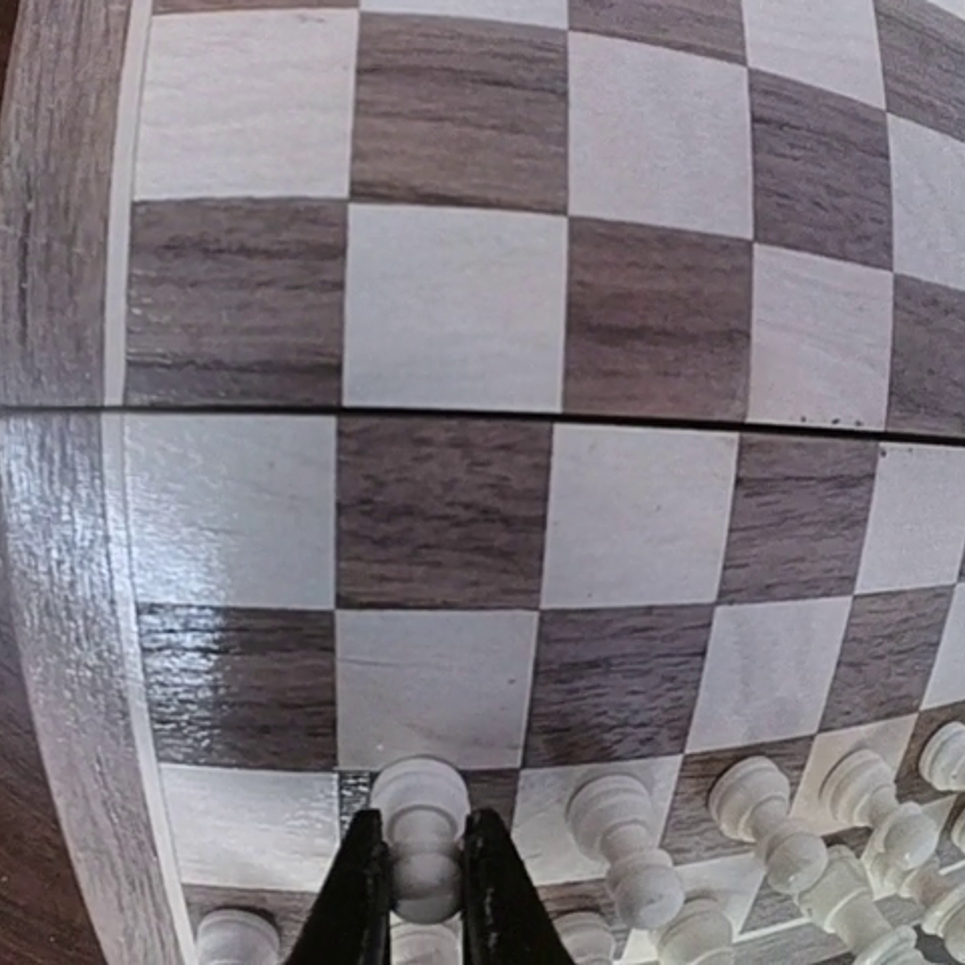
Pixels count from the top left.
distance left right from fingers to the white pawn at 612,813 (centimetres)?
Right by 3.1 cm
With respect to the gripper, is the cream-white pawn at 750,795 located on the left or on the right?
Right
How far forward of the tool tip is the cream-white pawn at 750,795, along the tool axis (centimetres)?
Roughly 1.0 cm
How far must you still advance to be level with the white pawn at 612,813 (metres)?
Roughly 0.008 m
